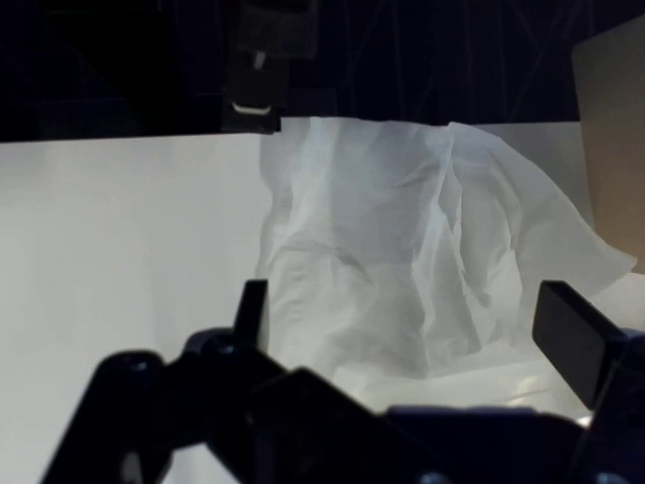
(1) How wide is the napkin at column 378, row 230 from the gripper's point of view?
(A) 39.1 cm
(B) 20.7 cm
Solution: B
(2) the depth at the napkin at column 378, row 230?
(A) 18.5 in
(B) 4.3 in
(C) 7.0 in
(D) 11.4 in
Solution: D
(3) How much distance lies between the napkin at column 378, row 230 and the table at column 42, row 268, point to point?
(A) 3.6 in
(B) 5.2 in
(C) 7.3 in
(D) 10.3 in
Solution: C
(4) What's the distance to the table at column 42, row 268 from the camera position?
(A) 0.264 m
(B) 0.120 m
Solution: A
